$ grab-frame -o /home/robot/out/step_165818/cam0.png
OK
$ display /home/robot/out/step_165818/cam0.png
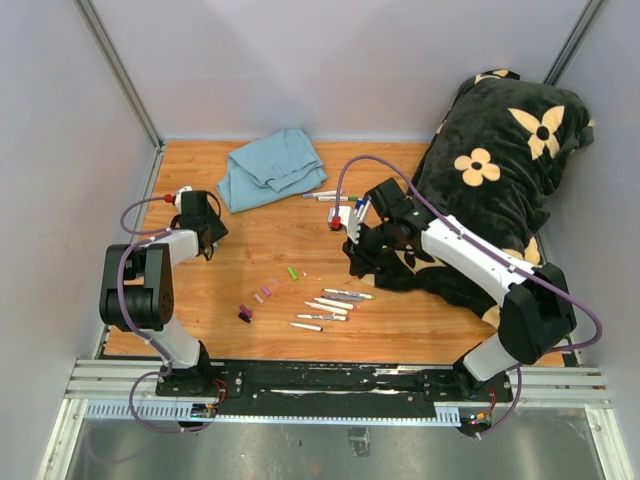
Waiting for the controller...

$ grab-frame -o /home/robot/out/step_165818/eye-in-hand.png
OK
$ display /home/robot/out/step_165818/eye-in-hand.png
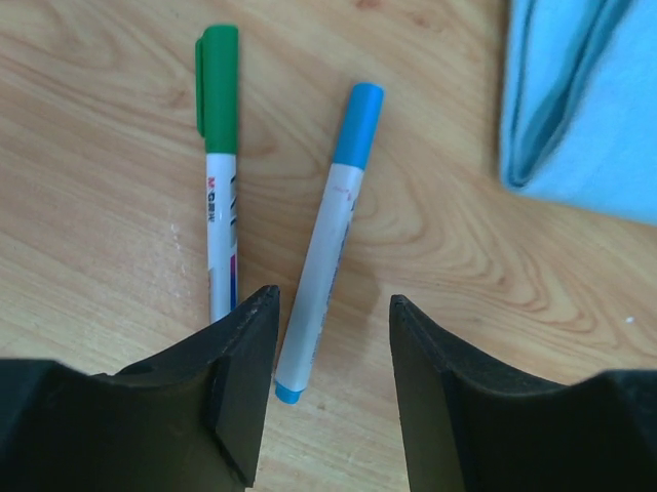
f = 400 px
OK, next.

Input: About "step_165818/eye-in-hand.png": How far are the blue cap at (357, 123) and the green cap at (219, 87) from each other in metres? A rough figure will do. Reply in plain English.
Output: It's about 0.05 meters.
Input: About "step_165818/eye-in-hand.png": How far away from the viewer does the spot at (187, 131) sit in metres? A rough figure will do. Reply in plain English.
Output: 0.14 meters from the camera.
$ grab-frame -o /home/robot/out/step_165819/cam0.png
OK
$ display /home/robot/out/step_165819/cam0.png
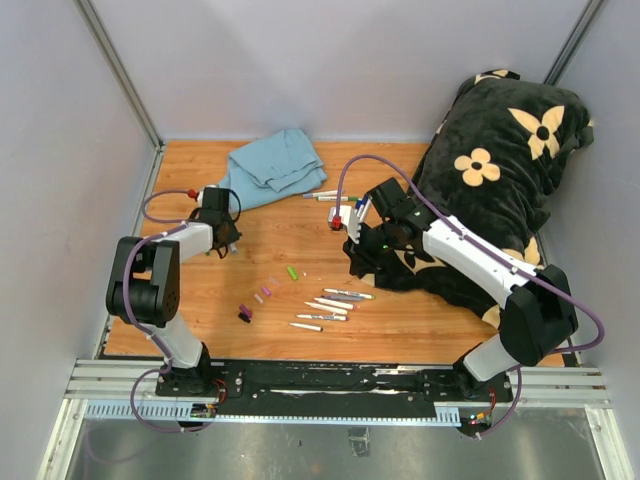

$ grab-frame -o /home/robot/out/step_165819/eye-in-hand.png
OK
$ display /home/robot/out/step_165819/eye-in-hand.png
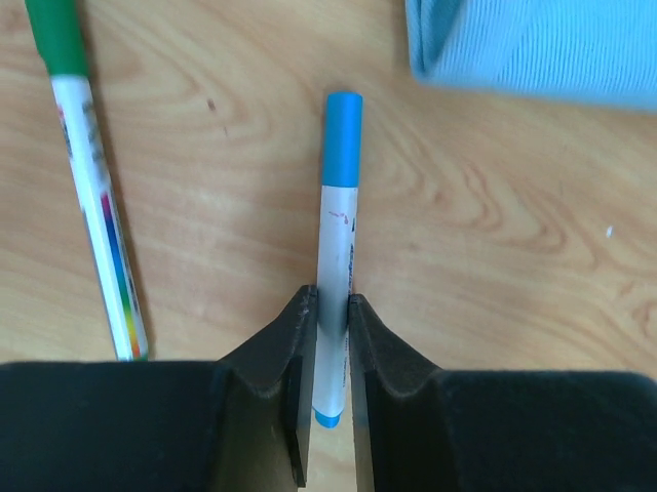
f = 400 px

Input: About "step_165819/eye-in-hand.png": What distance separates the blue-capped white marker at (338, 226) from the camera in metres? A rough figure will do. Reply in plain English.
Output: Roughly 0.13 meters from the viewpoint.
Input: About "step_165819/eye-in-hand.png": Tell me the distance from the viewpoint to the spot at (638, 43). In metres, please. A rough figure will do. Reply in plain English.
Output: That's 0.12 meters.
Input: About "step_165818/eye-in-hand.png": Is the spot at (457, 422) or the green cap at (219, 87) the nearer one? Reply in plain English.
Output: That would be the spot at (457, 422).
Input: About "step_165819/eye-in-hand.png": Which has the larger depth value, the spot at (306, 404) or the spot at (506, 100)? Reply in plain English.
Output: The spot at (506, 100) lies farther out.
